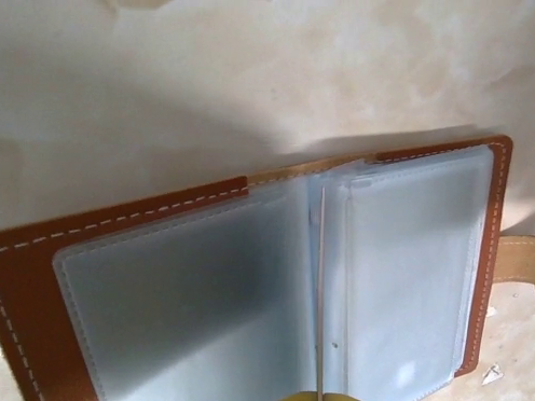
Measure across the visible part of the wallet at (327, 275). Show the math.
Real size ≈ 15.8 cm
Opposite edges: (18, 384), (499, 215)
Size in the image = √((499 − 18)² + (384 − 215)²) = 510 px
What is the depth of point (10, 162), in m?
0.086
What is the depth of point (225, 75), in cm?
10.0
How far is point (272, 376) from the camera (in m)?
0.133
